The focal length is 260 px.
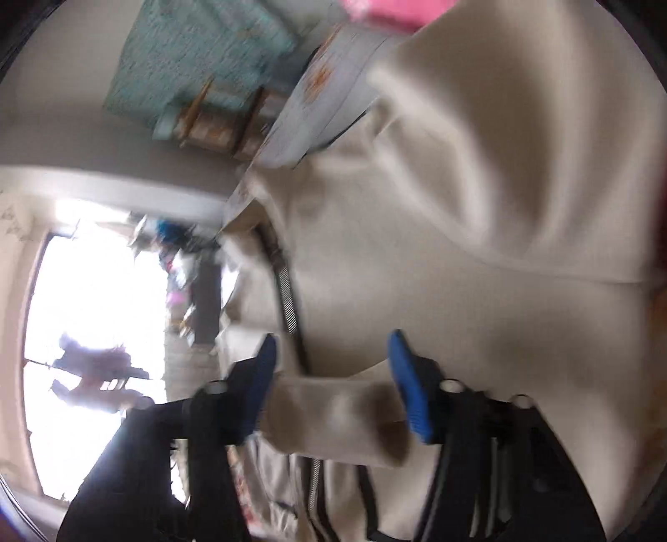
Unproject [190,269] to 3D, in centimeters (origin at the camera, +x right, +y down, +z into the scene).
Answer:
(-90.8, -3.9, 149.6)

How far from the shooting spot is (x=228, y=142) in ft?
4.26

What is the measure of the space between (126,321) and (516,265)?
286.3 cm

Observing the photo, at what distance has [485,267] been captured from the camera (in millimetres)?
106

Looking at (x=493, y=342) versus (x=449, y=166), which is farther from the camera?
(x=449, y=166)

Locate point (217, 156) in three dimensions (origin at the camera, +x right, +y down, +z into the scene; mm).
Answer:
(-858, -912, 1671)

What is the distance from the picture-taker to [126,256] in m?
2.06

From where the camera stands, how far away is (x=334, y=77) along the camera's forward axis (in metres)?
0.29

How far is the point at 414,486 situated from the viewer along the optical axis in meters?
0.13

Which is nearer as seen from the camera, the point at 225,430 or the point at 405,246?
the point at 225,430

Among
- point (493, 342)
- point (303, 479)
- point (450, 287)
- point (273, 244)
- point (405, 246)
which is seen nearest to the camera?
point (493, 342)

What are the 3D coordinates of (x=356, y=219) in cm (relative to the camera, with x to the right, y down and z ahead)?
(1.9, -4.1, 18.4)

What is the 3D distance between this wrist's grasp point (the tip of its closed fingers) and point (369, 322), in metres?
0.04

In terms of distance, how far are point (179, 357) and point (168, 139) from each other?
2.04 m

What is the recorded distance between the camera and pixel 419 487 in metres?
0.12

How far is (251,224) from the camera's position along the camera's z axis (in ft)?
1.05

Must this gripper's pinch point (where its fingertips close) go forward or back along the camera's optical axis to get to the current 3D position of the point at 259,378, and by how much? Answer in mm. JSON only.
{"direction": "back", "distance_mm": 44}

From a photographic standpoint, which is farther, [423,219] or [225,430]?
[423,219]

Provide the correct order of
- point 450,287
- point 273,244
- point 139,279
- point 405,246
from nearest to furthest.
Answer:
point 450,287 < point 405,246 < point 273,244 < point 139,279

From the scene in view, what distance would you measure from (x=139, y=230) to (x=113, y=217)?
31.4 centimetres

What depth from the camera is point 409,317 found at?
0.14 metres

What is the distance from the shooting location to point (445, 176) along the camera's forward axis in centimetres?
12.6

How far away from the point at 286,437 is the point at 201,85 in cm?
168.4

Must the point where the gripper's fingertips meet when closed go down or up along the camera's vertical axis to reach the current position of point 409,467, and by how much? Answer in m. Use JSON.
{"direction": "down", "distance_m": 0.097}

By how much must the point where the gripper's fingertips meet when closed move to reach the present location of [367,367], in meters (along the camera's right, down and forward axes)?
(0.024, 0.024, 0.034)

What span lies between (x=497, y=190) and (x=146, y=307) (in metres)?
2.84

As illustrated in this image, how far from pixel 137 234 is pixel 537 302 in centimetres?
281.0
